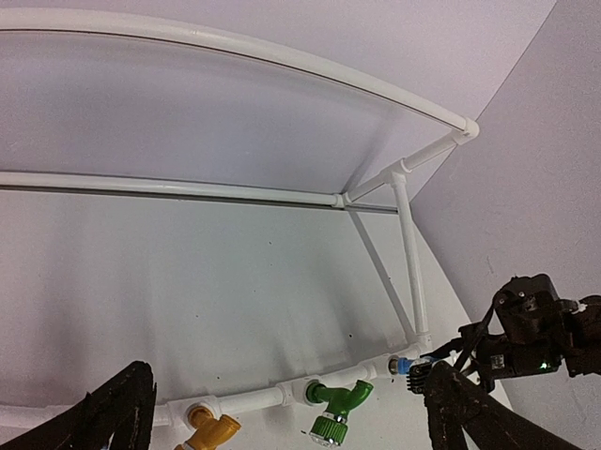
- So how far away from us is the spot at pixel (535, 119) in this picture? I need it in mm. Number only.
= 575
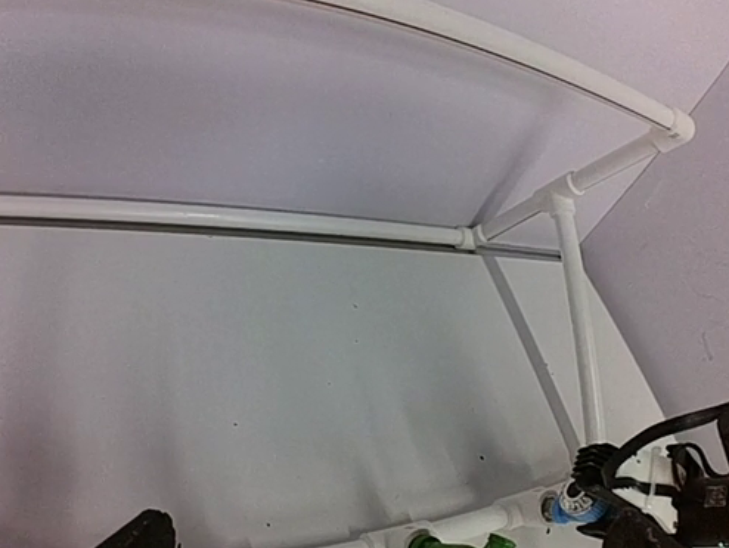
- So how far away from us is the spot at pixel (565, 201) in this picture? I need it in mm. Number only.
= 591
